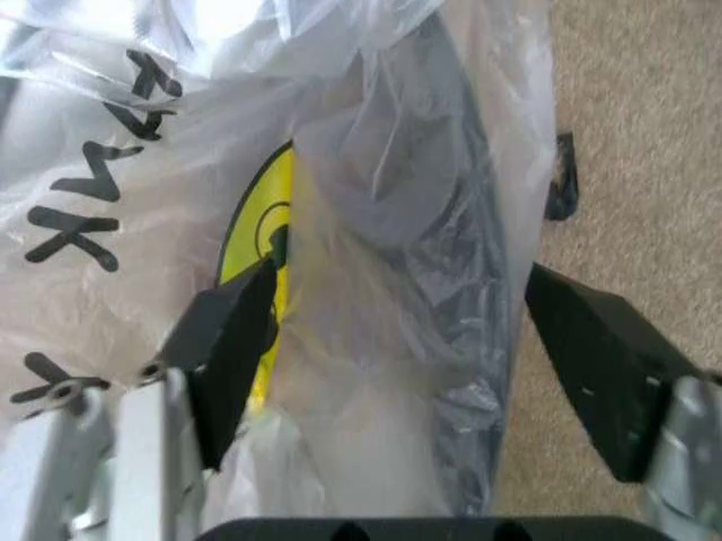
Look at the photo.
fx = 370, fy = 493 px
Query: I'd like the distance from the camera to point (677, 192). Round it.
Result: It's roughly 29 cm from the lens.
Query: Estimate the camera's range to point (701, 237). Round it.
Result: 28 cm or so.
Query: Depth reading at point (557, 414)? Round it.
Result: Close to 30 cm.
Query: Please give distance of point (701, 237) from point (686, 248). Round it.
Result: They're about 1 cm apart.
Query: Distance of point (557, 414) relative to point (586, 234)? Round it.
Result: ~12 cm
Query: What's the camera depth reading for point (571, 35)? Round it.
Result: 32 cm from the camera.
